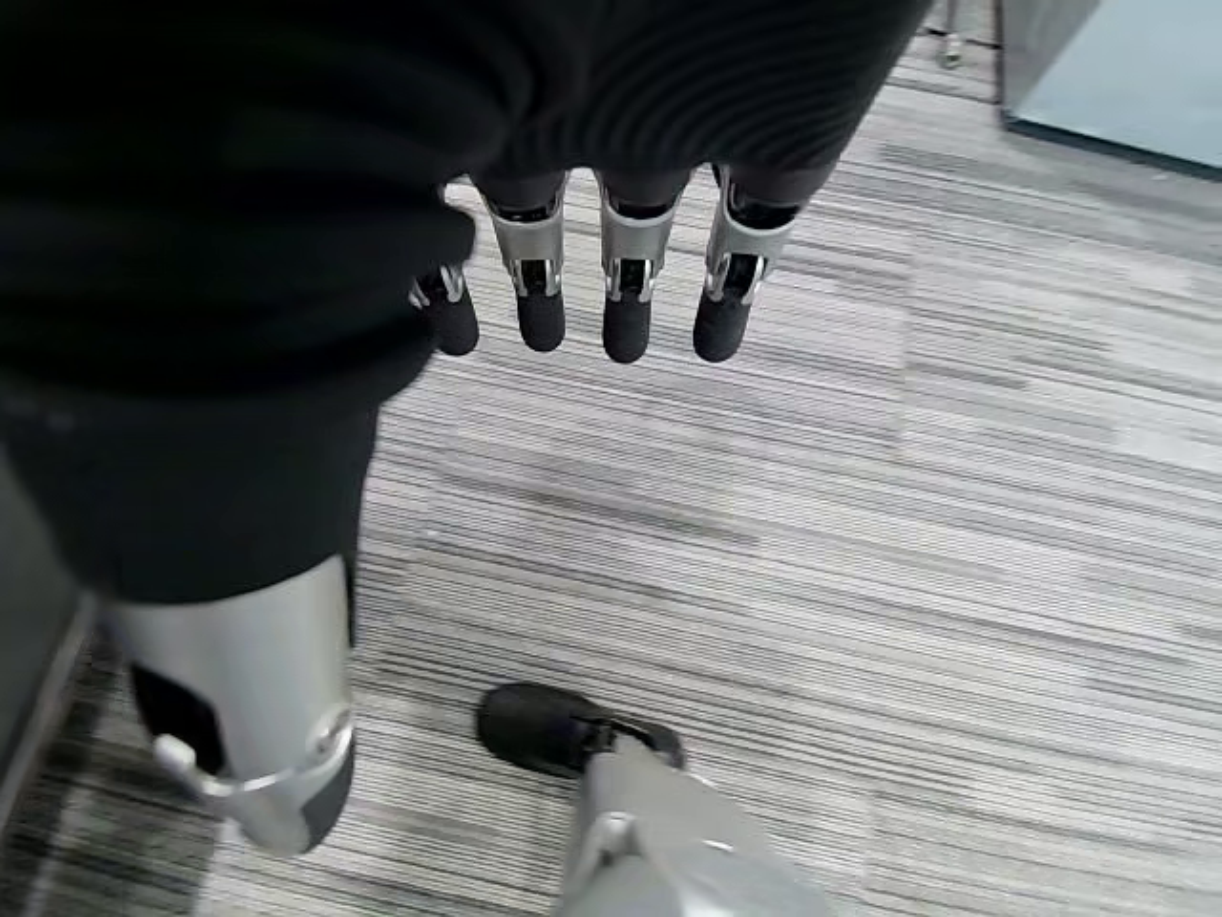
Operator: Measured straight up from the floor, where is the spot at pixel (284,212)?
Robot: 0.531 metres.
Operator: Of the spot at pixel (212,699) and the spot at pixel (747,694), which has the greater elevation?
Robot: The spot at pixel (212,699).
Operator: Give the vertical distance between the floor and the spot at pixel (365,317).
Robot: 0.520 metres.
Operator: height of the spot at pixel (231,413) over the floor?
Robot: 0.520 metres.
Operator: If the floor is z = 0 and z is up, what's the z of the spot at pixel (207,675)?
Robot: 0.498 metres.
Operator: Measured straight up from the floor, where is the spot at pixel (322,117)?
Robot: 0.535 metres.
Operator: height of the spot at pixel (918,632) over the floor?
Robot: 0.000 metres.
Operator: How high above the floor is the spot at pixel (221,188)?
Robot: 0.533 metres.
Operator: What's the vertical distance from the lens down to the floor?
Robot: 0.569 metres.
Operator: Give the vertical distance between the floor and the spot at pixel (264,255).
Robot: 0.529 metres.
